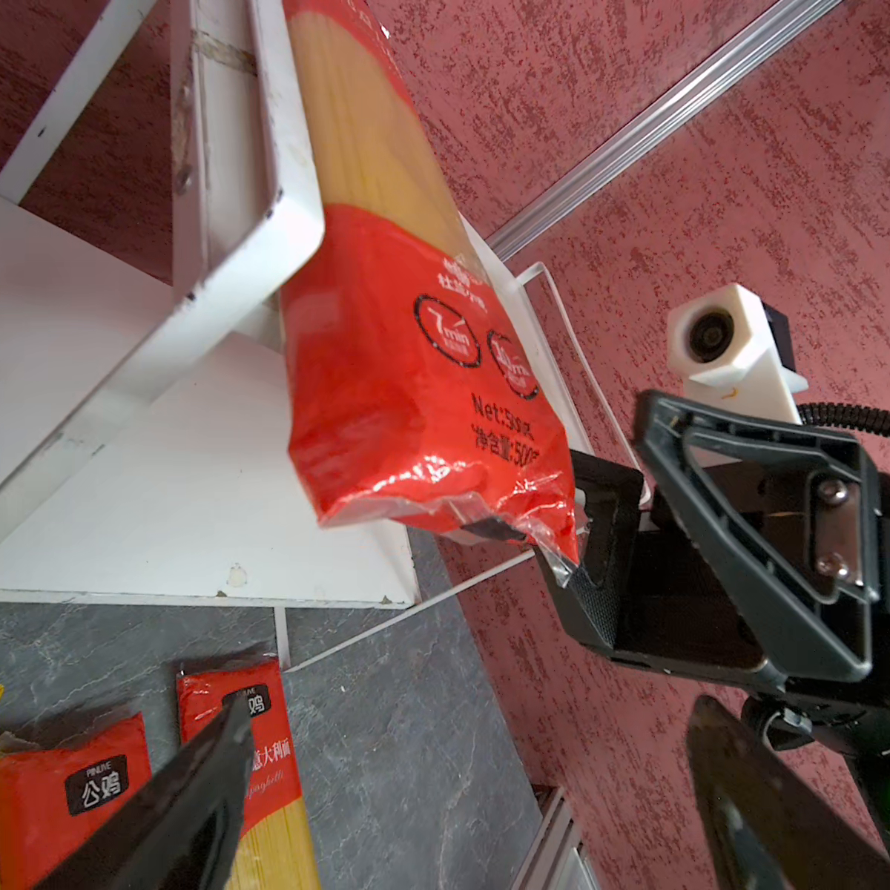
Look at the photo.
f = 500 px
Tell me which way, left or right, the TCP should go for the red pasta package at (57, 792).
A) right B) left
B) left
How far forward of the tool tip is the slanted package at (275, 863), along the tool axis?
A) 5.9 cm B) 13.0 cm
B) 13.0 cm
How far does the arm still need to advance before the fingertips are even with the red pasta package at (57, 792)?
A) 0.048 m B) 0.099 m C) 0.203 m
B) 0.099 m
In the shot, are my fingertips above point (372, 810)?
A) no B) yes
B) yes
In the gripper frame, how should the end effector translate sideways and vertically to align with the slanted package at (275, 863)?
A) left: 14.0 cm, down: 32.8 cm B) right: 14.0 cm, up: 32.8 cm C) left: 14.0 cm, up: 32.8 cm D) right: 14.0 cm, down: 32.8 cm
A) left: 14.0 cm, down: 32.8 cm
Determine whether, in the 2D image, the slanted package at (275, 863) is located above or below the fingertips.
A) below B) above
A) below
